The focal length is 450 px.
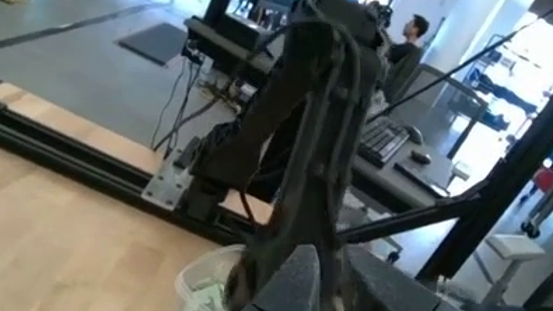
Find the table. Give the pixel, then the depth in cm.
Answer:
(42, 245), 51.1 cm

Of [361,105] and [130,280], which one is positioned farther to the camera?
[130,280]

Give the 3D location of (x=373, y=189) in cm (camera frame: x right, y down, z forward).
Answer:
(22.6, 8.1, 105.3)

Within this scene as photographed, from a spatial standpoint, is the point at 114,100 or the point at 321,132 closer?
the point at 321,132

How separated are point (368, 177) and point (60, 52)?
286.8 cm

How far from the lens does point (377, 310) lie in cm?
7.5

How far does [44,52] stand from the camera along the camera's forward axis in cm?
308.3

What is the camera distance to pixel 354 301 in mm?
89

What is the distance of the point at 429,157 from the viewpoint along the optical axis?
4.391 feet

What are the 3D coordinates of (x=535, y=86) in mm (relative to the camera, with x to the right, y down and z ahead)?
(2434, -648, 4234)

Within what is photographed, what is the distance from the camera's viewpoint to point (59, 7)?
399.8cm

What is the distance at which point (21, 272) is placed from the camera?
1.527ft

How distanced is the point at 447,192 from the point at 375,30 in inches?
33.07

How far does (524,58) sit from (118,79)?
3.674 meters

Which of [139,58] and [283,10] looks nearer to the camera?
[283,10]

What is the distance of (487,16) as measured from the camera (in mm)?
4855

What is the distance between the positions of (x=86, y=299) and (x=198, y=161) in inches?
9.77

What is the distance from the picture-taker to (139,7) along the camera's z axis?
5.030m
